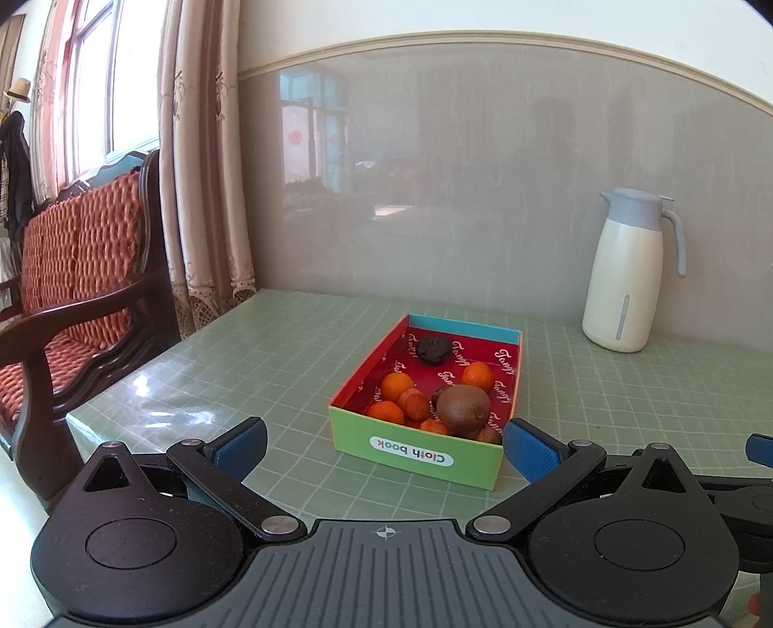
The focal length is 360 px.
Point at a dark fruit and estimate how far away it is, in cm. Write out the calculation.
Position in the image: (433, 351)
Opposite edges: (418, 346), (450, 354)
Size in pixels = sqrt((450 - 418)^2 + (354 - 346)^2) = 33 px
Actual size: about 4.5 cm
Distance = focal length * actual size / size in pixels = 360 * 4.5 / 33 = 49.1 cm
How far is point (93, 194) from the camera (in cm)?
80.8
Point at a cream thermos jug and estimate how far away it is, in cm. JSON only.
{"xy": [623, 289], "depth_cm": 46.8}
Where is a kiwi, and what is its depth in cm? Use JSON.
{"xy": [463, 408], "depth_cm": 32.9}
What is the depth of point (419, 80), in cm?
55.4
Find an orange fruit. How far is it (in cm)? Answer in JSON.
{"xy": [476, 374], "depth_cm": 40.8}
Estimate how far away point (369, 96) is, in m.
0.597
